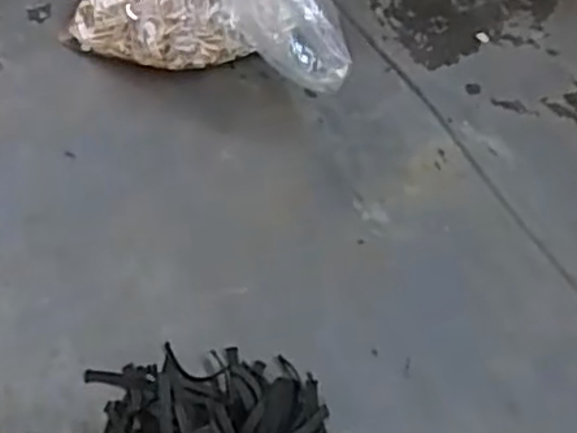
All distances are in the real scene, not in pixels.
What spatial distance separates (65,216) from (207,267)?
0.309ft

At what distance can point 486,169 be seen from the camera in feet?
1.865

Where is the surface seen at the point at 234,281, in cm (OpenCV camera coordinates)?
(-3.3, 3.9, 47.8)

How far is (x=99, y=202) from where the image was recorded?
0.493m

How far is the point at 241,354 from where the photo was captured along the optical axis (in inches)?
17.76

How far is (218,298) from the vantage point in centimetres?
47.0

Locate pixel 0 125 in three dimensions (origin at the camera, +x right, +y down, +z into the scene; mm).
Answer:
(-193, -61, 510)

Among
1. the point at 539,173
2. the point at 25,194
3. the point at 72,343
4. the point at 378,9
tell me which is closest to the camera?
the point at 72,343

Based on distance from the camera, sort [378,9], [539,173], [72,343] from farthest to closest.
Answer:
[378,9]
[539,173]
[72,343]

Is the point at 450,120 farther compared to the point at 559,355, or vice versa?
the point at 450,120

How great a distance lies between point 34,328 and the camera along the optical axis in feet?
1.440

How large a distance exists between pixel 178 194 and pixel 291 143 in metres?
0.090

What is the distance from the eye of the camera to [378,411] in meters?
0.454

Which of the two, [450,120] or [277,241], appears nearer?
[277,241]

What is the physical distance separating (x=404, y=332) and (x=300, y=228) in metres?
0.088

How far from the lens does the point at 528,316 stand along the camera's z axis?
507mm

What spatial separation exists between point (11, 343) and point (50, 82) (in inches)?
7.72

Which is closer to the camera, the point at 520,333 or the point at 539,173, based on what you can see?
the point at 520,333

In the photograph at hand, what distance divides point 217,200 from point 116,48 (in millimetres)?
132

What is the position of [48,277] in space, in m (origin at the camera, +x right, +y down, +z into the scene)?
(-0.142, 0.036, 0.458)

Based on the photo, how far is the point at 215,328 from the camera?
17.99 inches

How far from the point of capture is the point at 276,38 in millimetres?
481
